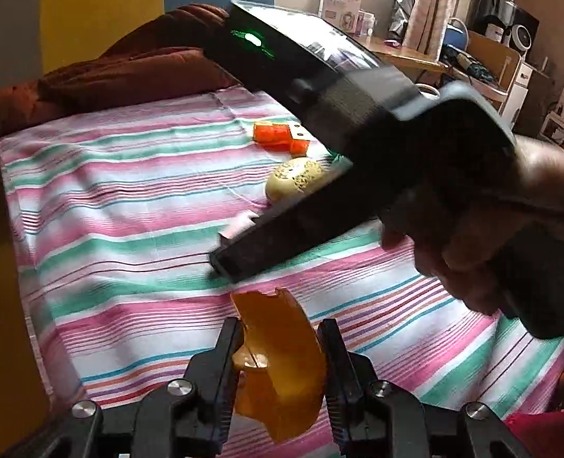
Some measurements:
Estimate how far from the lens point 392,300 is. Roughly 0.213 m from the viewpoint.
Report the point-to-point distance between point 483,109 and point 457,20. 2.221 m
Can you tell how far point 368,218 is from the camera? I'd say 0.106 m.
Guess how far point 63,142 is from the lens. Estimated at 0.314 m.
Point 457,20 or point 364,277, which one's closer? Point 364,277 is the nearer one.
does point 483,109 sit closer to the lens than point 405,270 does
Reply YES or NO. YES.
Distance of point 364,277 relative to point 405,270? Best guess: 0.039 m.
